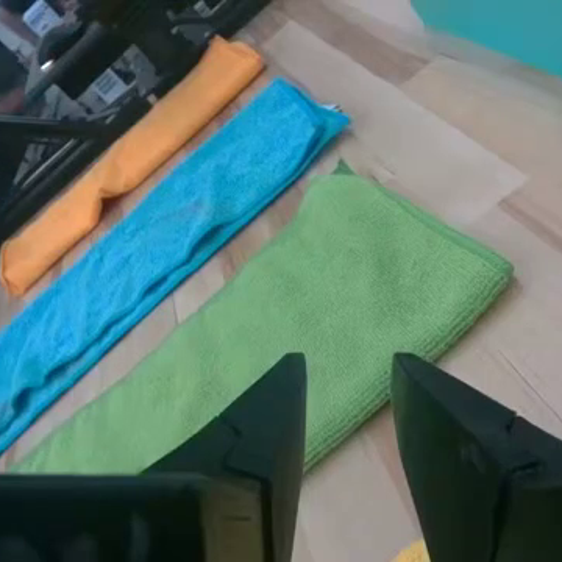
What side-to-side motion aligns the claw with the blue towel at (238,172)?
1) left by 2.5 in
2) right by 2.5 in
1
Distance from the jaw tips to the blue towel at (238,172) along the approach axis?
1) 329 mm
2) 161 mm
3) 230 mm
1
